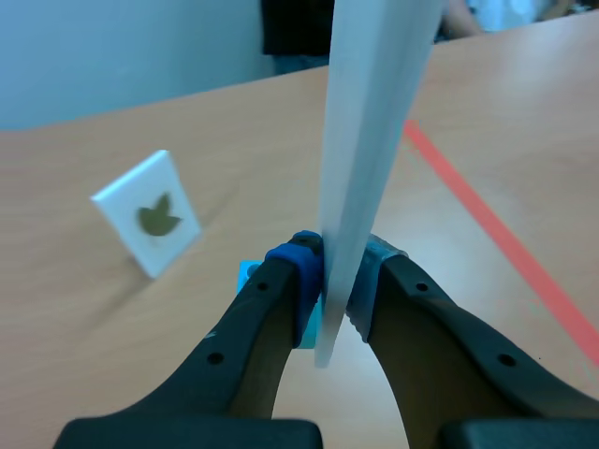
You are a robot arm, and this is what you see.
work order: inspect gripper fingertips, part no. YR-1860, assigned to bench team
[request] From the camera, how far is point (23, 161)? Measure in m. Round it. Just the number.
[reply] 0.43
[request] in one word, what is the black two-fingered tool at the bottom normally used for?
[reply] grasping
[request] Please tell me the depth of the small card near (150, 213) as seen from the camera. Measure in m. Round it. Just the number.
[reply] 0.27
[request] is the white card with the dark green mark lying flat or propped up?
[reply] propped up
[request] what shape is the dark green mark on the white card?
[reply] it's shaped like a small leaf with pointed lobes.
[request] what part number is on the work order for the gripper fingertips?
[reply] the part number is YR-1860.
